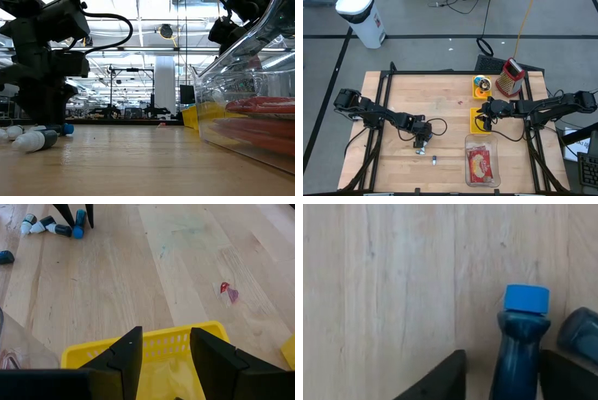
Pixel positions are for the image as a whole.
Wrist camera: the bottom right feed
From the image, estimate how long the blue cap near (526, 299) really is.
Approx. 0.6 inches.
how far away is the blue cap near (526, 299) from the camera in this shot
Approx. 3.4 inches.
